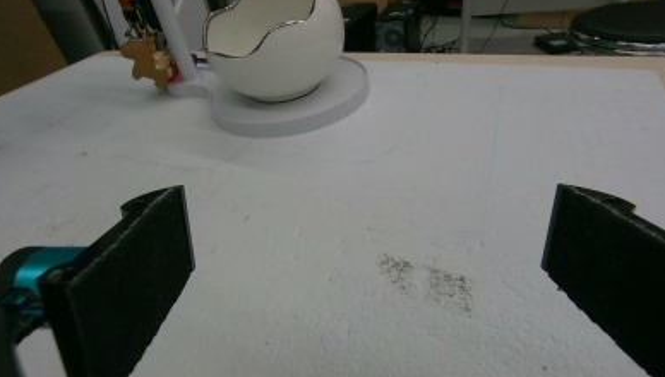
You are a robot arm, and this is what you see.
I need to know which of the surface at 197,184 and the surface at 65,83 is farther from the camera. -> surface at 65,83
Give me the depth of the surface at 227,23. Measure in m. No need to be exact. -> 0.37
Let me know the depth of the surface at 88,148. Measure in m. No need to be exact. -> 0.37
Between the surface at 65,83 and the surface at 227,23, what's the distance (m)? No need to be exact. -> 0.33
